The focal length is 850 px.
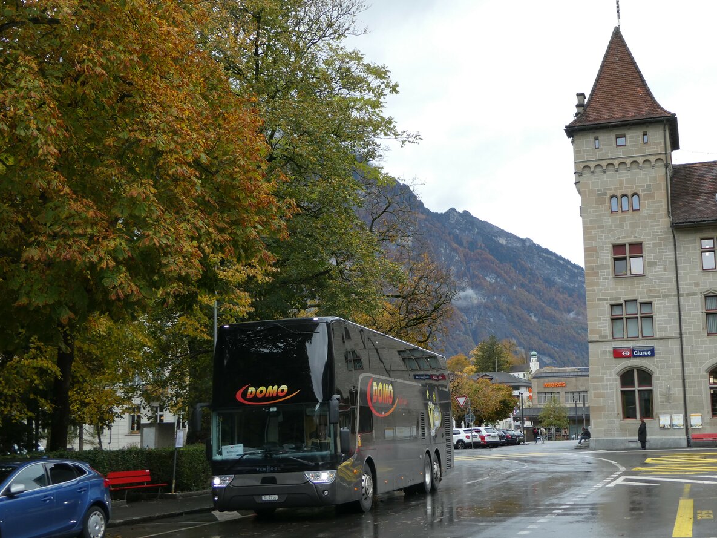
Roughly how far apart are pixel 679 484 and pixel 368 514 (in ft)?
29.0

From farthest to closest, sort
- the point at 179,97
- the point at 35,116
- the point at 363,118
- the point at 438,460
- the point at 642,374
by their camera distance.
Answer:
1. the point at 642,374
2. the point at 363,118
3. the point at 438,460
4. the point at 179,97
5. the point at 35,116

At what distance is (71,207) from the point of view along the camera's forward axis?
12.4 m

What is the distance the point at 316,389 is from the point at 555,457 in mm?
27199

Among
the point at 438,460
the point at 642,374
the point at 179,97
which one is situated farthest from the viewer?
the point at 642,374

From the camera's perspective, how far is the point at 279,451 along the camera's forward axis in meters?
16.0

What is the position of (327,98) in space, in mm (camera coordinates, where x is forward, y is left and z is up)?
(30736, 1113, 6129)

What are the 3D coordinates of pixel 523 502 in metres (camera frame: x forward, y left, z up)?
(17.86, -3.45, -4.89)

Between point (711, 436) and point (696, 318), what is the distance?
6.45m

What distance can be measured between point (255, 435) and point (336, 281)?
1251cm

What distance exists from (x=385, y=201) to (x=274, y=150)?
11900 millimetres

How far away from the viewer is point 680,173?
51386mm

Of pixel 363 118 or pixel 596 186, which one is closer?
pixel 363 118

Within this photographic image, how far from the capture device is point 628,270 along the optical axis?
160 ft

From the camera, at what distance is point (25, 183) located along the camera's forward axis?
12.8 meters

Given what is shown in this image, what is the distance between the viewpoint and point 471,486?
23684mm

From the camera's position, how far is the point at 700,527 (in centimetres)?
1281

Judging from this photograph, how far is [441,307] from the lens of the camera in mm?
45995

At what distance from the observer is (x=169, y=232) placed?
1324 cm

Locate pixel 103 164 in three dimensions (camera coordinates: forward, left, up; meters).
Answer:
(13.75, 4.12, 1.69)

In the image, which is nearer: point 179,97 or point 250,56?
point 179,97

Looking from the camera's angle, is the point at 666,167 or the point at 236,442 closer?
the point at 236,442

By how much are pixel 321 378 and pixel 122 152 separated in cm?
547
